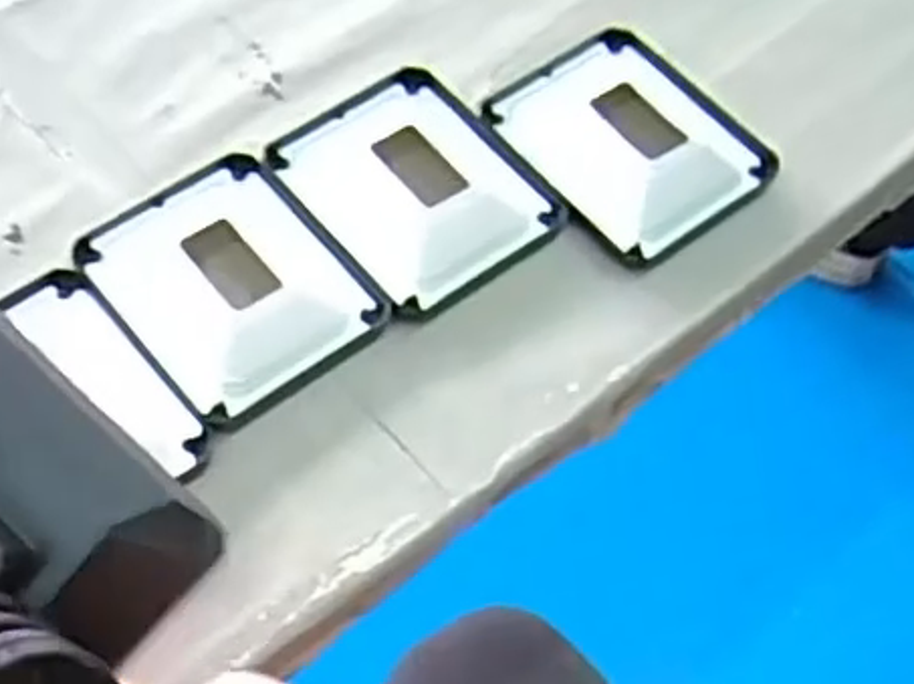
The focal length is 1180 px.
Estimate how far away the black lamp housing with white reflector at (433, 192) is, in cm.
37.3
